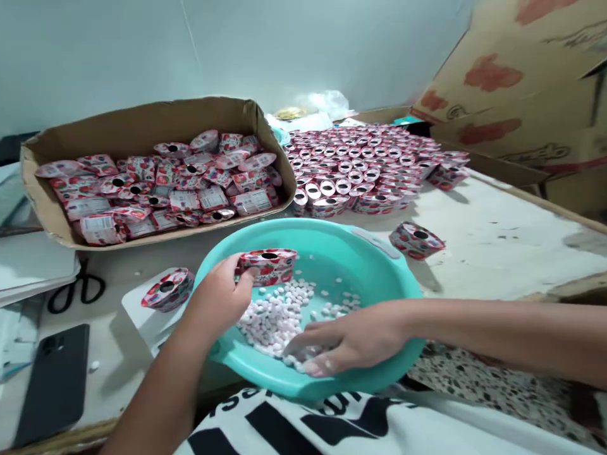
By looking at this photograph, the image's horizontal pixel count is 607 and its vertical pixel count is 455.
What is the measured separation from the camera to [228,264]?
25.5cm

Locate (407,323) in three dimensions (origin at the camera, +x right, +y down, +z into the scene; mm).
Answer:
(95, 123, 227)

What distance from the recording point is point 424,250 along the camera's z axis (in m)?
0.455

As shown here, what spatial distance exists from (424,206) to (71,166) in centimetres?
84.1

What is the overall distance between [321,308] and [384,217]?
0.339 meters

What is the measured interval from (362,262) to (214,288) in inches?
10.02

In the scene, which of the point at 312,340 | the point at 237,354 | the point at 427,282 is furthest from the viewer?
the point at 427,282

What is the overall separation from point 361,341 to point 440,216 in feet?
1.609

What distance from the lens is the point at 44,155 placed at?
300 millimetres

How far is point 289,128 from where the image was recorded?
93.7 cm

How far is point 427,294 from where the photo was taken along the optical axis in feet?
1.408

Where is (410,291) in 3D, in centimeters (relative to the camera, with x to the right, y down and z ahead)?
(13.5, 11.4, 31.4)

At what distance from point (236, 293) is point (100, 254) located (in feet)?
1.466

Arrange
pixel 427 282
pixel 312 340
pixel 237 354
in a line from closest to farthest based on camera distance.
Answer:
1. pixel 237 354
2. pixel 312 340
3. pixel 427 282

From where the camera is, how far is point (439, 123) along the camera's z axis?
1.003m

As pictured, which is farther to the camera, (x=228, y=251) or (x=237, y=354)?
(x=228, y=251)

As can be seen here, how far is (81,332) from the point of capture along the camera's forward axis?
267 millimetres

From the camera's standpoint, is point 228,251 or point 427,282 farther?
point 427,282

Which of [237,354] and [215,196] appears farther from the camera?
[215,196]

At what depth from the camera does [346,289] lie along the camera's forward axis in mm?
405

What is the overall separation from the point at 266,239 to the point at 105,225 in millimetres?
348

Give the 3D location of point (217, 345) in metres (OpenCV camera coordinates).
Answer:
(-0.103, 0.191, 0.225)

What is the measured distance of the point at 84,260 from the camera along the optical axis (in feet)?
1.223
